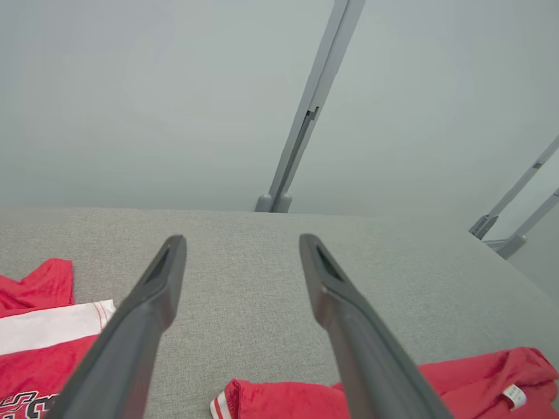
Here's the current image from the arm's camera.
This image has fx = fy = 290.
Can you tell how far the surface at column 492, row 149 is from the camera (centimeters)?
103 centimeters

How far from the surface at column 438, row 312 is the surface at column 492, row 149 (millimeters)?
851 millimeters

